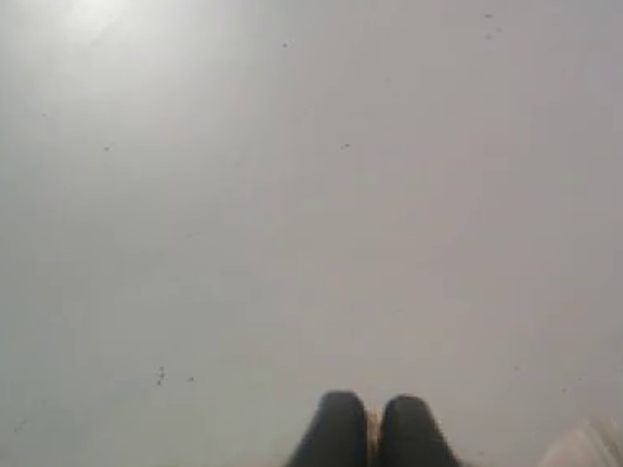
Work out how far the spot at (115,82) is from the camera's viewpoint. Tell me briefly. 508 millimeters, roughly.
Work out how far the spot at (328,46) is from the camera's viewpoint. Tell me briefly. 474 millimeters, roughly.
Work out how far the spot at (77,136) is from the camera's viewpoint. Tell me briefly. 492 millimeters, roughly.
